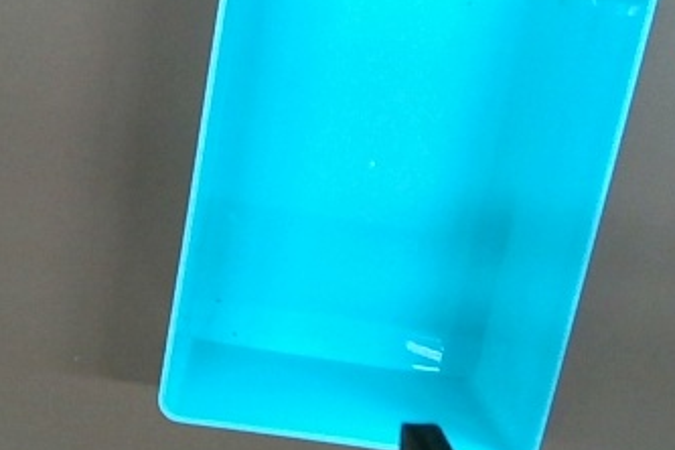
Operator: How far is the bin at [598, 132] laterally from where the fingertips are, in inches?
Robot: Right 9.1in
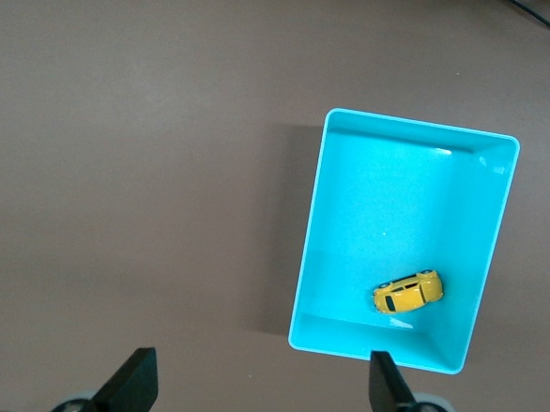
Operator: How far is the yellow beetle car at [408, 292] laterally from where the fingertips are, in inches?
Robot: Right 7.5in
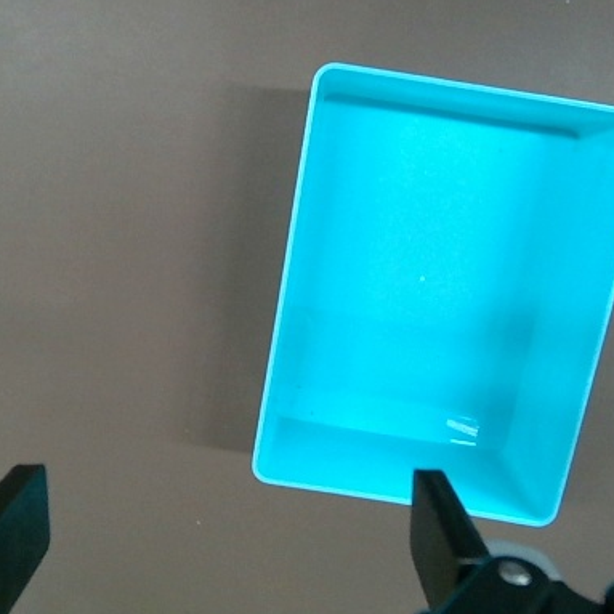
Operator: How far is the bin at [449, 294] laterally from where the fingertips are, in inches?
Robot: Right 6.7in
